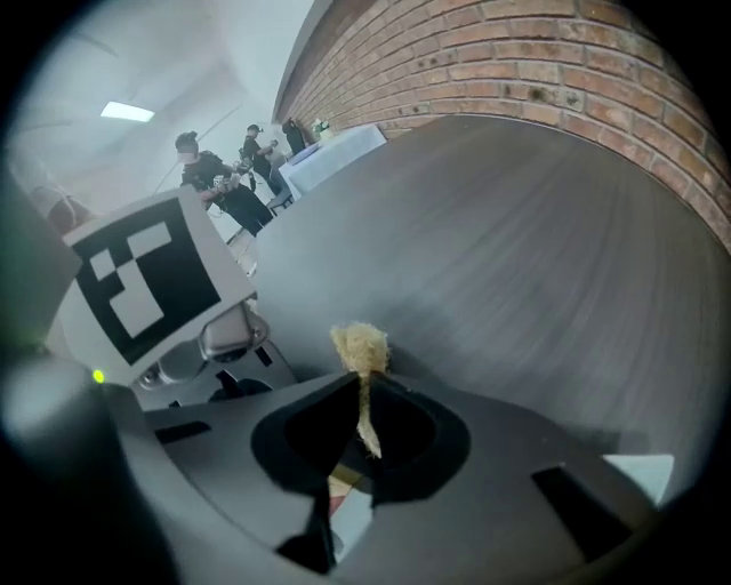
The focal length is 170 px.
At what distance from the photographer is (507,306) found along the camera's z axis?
0.384 feet

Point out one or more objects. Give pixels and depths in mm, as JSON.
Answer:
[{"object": "tan fibre scrubber", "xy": [360, 344], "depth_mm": 114}]

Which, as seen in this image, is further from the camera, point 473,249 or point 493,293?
point 473,249

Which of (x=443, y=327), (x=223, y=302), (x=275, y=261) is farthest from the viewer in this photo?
(x=275, y=261)

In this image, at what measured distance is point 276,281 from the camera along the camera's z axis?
0.271 meters

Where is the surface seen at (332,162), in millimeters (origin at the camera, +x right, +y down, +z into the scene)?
(-162, -674, 802)

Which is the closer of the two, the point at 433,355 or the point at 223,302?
the point at 223,302

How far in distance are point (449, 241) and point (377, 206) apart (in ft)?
0.459

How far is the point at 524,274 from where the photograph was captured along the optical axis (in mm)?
121

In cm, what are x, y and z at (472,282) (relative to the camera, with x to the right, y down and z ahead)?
(9.8, -0.5, 14.1)

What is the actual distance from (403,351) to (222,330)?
12.7 cm

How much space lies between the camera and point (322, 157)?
0.773m

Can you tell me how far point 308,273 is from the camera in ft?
0.799

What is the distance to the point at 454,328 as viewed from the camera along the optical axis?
12.9cm

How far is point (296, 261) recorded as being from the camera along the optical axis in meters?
0.276

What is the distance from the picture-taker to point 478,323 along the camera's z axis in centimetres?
12.2

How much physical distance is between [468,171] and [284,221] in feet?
1.356

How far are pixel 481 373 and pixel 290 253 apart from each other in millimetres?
319
